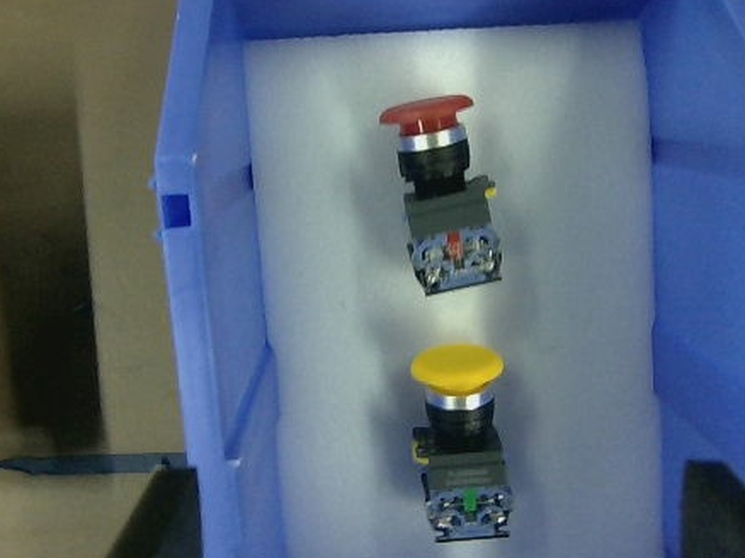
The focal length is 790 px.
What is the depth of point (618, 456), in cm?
37.6
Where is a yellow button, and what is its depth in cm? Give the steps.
Location: (460, 370)
Edges: (412, 370), (502, 370)
Apparent size = 502 - 412 = 90 px
True size ≈ 3.9 cm
Depth = focal length * true size / apparent size = 790 * 3.9 / 90 = 34.2 cm
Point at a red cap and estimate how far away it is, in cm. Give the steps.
Location: (429, 114)
Edges: (389, 123), (467, 108)
Apparent size = sqrt((467 - 389)^2 + (123 - 108)^2) = 79 px
True size ≈ 3.4 cm
Depth = focal length * true size / apparent size = 790 * 3.4 / 79 = 34.0 cm
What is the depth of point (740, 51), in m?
0.274
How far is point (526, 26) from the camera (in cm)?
35.2
